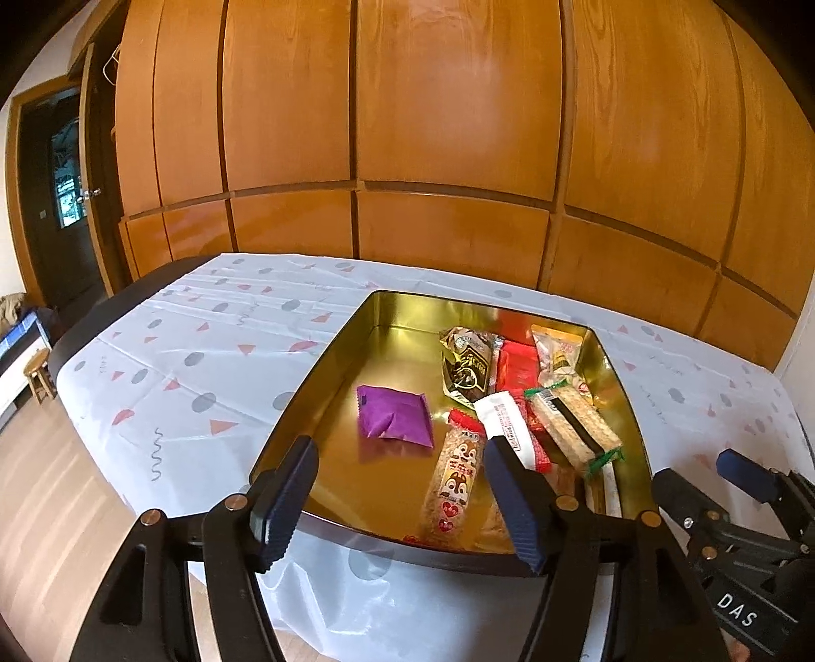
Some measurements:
> To get the gold tin tray @ (x=316, y=366) over to the dark brown packet @ (x=466, y=366), would it have to go right or left in the image?
right
> To bring the chipmunk-print bar @ (x=456, y=478) over to the gold tin tray @ (x=316, y=366), does the robot need to move it down or up in the image?
up
> The gold tin tray @ (x=316, y=366) is the destination. Which way should the green-ended cracker pack @ (x=573, y=428) be pushed: left or right?
left
> With respect to the camera, is the dark brown packet @ (x=466, y=366) moved farther or closer when it's brought to the chipmunk-print bar @ (x=456, y=478)?
closer
> Could you check if the chipmunk-print bar @ (x=456, y=478) is to the left or right of the gold tin tray @ (x=316, y=366) in this image?
right
> Is the purple packet @ (x=395, y=420) narrower than a width of 2 centimeters? Yes or no?
no
> Which horizontal direction does the gold tin tray @ (x=316, y=366) take toward the white packet @ (x=505, y=422) in this image, right or left?
right
> The green-ended cracker pack @ (x=573, y=428) is where the purple packet @ (x=395, y=420) has to end up. Which way does it move, left or right?
right
